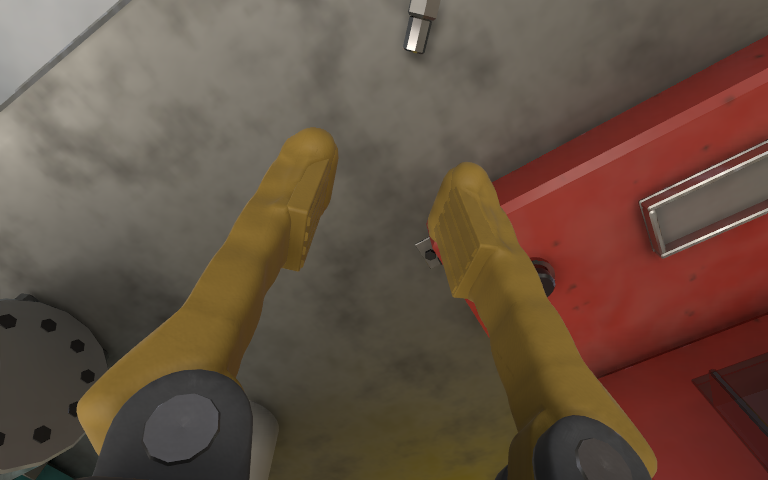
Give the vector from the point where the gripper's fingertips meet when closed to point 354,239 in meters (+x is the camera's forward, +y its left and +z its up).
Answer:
(0.184, 0.025, -0.018)

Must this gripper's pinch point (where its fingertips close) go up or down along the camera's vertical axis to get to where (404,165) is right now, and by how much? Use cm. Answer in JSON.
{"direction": "up", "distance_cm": 3.6}

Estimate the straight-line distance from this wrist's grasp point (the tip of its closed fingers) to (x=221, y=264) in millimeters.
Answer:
70

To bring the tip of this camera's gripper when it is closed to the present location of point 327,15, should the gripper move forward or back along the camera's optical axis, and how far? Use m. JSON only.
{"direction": "forward", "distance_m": 0.105}

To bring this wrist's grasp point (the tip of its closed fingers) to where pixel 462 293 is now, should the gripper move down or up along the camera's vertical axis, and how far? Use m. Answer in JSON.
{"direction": "down", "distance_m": 0.035}

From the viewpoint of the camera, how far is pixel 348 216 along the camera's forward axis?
308mm

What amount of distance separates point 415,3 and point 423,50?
0.025m

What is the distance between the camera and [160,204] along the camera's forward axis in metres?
0.298

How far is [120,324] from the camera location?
35.5 centimetres

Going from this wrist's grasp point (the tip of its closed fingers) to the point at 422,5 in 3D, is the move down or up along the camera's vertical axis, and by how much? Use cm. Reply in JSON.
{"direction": "up", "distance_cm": 11.5}

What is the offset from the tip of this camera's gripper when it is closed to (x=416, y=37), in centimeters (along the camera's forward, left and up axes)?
(9.8, -1.9, 10.2)

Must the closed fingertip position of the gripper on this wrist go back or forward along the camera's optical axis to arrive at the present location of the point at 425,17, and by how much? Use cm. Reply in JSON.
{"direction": "forward", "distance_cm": 9.3}

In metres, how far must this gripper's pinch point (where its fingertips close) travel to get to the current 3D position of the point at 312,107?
0.157

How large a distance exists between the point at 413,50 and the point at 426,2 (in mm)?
26

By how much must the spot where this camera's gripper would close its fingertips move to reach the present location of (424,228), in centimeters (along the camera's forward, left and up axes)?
(18.0, -3.2, -1.0)

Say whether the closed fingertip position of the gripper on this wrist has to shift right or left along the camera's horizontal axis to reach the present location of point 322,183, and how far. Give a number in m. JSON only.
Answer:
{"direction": "left", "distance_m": 0.018}

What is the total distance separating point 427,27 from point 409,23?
11mm

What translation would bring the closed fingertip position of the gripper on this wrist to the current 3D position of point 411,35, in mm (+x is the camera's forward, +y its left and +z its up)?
(99, -16, 104)

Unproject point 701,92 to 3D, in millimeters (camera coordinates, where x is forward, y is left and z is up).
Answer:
(234, -191, 89)

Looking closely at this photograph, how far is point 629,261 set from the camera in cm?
27.6
